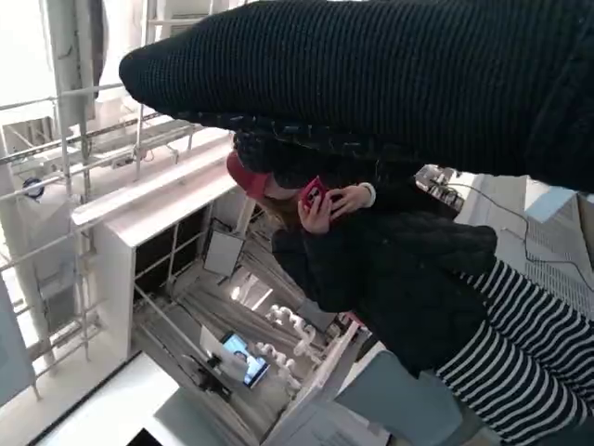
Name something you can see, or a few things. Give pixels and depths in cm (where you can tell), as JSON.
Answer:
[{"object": "grey chair", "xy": [408, 399]}, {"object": "small lit screen", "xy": [243, 357]}, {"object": "pink phone", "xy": [314, 192]}, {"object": "person", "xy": [391, 269], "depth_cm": 91.4}]

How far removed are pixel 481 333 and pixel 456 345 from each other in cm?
6.3

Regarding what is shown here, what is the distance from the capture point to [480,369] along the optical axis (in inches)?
32.72

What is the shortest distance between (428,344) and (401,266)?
0.190 metres

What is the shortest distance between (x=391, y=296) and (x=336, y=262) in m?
0.160

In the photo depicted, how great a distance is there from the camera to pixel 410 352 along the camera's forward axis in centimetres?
89.5

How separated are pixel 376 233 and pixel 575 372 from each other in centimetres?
52.4

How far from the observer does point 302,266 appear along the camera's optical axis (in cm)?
102.3

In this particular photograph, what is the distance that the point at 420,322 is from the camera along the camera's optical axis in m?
0.876

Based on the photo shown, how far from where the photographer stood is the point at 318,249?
0.888 metres

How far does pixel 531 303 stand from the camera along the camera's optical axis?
0.872 meters

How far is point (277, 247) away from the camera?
1062 mm

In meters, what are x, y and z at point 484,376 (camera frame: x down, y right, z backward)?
(0.345, 0.419, -0.827)

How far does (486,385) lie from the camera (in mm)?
824

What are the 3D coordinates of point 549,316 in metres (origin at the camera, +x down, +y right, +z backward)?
(0.217, 0.583, -0.853)
